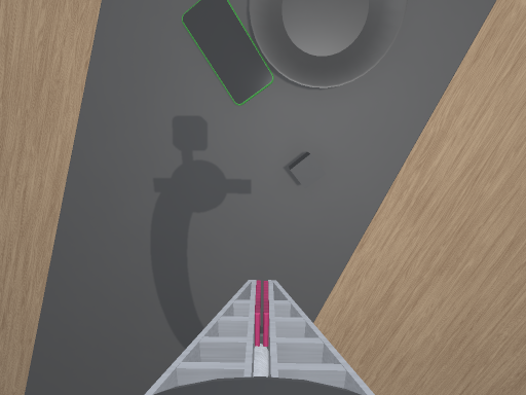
side offset from the gripper to the phone near (228, 48):
5.2 centimeters left
fingertip distance (the plate near (326, 37)):
38.7 centimeters
forward reach from the gripper tips to the phone near (228, 48):
32.6 centimeters
left-right and up-down from the tool axis to the spot at pixel (187, 46):
11.5 centimeters left, 17.9 centimeters up
